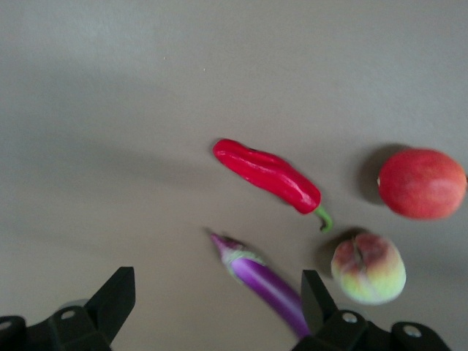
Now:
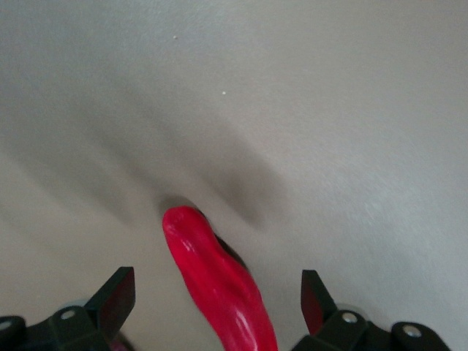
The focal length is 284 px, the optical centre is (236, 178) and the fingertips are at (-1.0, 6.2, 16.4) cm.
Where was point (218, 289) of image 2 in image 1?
[263, 169]
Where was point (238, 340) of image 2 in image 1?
[288, 189]
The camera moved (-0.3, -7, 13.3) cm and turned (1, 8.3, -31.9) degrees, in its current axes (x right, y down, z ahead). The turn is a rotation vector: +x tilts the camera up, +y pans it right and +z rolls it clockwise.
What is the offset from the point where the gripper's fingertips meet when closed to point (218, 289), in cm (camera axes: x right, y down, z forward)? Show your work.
Match in image 1: (263, 169)
Lens distortion: small
Without the rotation = (263, 169) rotated by (-1, -8.3, 31.9) degrees = (223, 178)
Disparity in y = 178 - 289 = -111 px
Pixels from centre = 178 - 178 = 0 px
Depth = (focal length · move down - pixels from centre · move ahead) / disparity = (284 · (-7) - 0 · 13.3) / (-111) = (-1988 - 0) / (-111) = -1988 / (-111) = 17.9 cm
Right of the camera = (x - centre x) · depth / focal length = (218 - 236) · 17.9 / 284 = -1.1 cm
Down from the camera = (y - centre y) · depth / focal length = (289 - 178) · 17.9 / 284 = 7.0 cm
From the fingertips = (right, down, depth) - fingertips = (-1.1, 7.0, 17.9) - (-1.0, 6.2, 16.4) = (-0.1, 0.8, 1.5) cm
Between the fingers? maybe
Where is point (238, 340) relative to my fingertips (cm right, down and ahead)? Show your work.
Match in image 1: (288, 189)
Lens distortion: small
Without the rotation = (288, 189) rotated by (-1, -8.3, 31.9) degrees = (234, 208)
Disparity in y = 208 - 340 = -132 px
Pixels from centre = 208 - 178 = 30 px
Depth = (focal length · move down - pixels from centre · move ahead) / disparity = (284 · (-7) - 30 · 13.3) / (-132) = (-1988 - 399) / (-132) = -2387 / (-132) = 18.1 cm
Right of the camera = (x - centre x) · depth / focal length = (238 - 236) · 18.1 / 284 = 0.1 cm
Down from the camera = (y - centre y) · depth / focal length = (340 - 178) · 18.1 / 284 = 10.3 cm
From the fingertips = (right, down, depth) - fingertips = (0.1, 10.3, 18.1) - (-1.0, 6.2, 16.4) = (1.1, 4.1, 1.7) cm
Between the fingers? no
